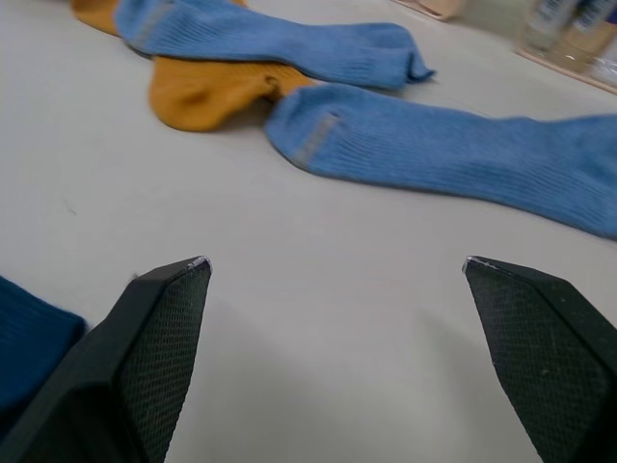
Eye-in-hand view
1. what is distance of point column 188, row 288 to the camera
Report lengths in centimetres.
It's 8.5 cm away.
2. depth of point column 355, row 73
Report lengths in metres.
The depth is 0.245 m.
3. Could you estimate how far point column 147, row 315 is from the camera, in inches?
That's 2.6 in.
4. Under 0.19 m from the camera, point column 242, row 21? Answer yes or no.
No
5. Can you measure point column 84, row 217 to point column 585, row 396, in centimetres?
About 16.7 cm.
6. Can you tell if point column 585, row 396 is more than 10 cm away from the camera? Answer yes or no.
No
